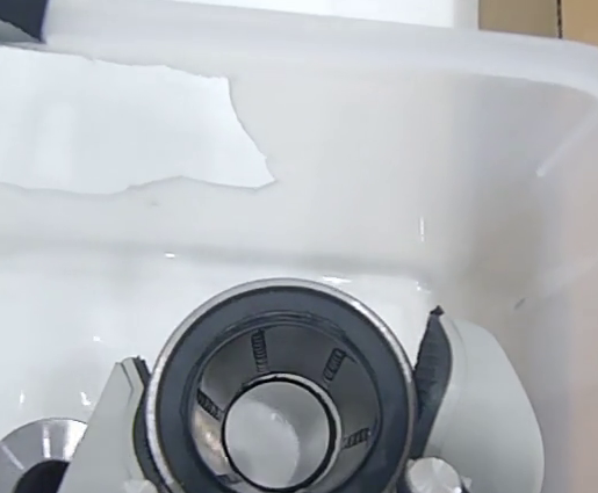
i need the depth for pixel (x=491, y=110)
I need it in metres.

Roughly 0.120m.

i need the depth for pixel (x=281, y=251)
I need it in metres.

Roughly 0.192m.

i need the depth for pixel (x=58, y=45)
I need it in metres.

Roughly 0.113m.

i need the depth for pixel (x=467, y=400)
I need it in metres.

Roughly 0.097m.

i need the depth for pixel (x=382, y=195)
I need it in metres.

Roughly 0.156m.

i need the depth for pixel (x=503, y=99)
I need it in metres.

Roughly 0.116m.

